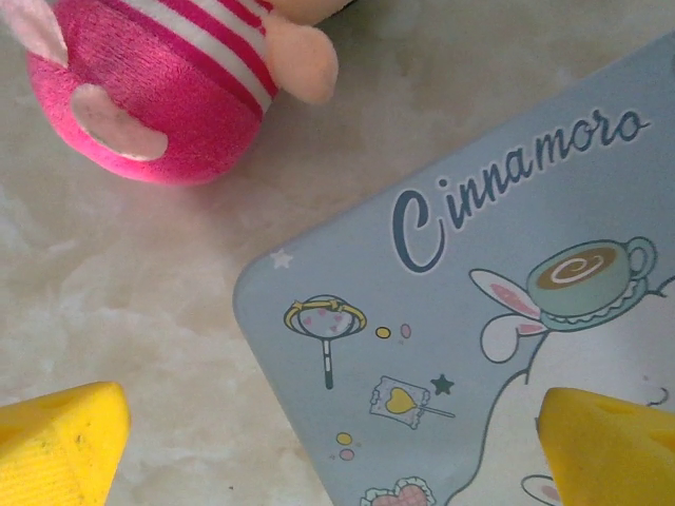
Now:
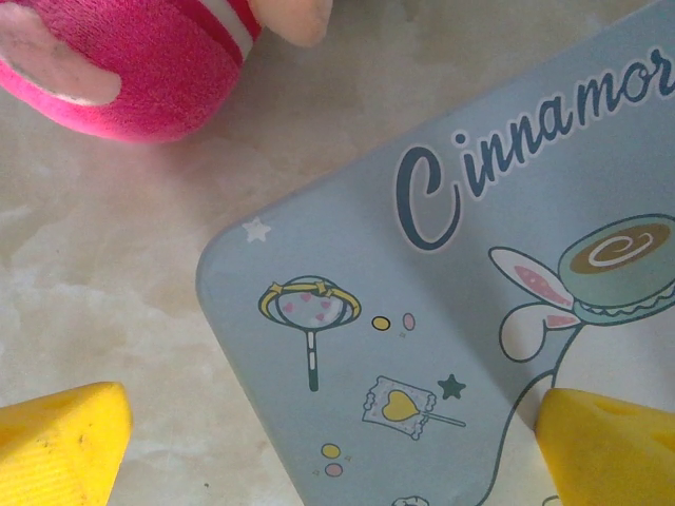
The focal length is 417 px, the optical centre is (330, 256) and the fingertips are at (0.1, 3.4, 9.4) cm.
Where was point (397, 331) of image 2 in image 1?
[396, 339]
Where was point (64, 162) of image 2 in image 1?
[106, 201]
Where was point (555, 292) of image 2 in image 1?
[525, 305]
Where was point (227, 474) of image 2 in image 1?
[249, 478]
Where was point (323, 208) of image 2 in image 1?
[333, 239]
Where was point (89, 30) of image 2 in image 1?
[144, 100]
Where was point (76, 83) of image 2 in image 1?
[134, 143]
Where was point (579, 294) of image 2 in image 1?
[545, 306]
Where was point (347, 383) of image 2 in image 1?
[356, 382]
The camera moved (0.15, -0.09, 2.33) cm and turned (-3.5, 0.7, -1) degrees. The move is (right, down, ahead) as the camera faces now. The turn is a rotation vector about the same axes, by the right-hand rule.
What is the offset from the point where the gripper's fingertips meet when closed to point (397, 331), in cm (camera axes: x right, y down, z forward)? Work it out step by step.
Same point in image 1: (396, 339)
Lens distortion: small
Corrected for the turn = (396, 339) rotated by (3.5, -0.7, 1) degrees = (389, 314)
Shift in y = 314 − 331 = -17 px
Pixels from centre = 314 − 256 = 58 px
Depth = (focal length × move down − pixels from centre × move ahead) ÷ shift = (417 × (-0.09) − 58 × 2.33) ÷ (-17) = (-37.53 − 135.14) ÷ (-17) = -172.67 ÷ (-17) = 10.2 cm
Right of the camera = (x − centre x) × depth ÷ focal length = (397 − 330) × 10.2 ÷ 417 = 1.6 cm
Down from the camera = (y − centre y) × depth ÷ focal length = (331 − 256) × 10.2 ÷ 417 = 1.8 cm
From the fingertips = (right, down, depth) − fingertips = (1.6, 1.8, 10.2) − (0.1, 3.4, 9.4) = (1.5, -1.6, 0.8) cm
Is that point where the fingertips would close? maybe
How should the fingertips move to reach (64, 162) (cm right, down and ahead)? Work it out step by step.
Same point in image 1: (106, 201)
Lens distortion: small
Corrected for the turn = (106, 201) rotated by (3.5, -0.7, 1) degrees = (98, 170)
Shift in x = 98 − 64 = 34 px
Pixels from centre = 98 − 330 = -232 px
Depth = (focal length × move right − pixels from centre × move ahead) ÷ shift = (417 × 0.15 − (-232) × 2.33) ÷ 34 = (62.55 − (-540.56)) ÷ 34 = 603.11 ÷ 34 = 17.7 cm
Right of the camera ≈ -11.4 cm
Down from the camera ≈ -4.1 cm
From the fingertips = (right, down, depth) − fingertips = (-11.4, -4.1, 17.7) − (0.1, 3.4, 9.4) = (-11.5, -7.5, 8.3) cm
Is that point where the fingertips would close? no
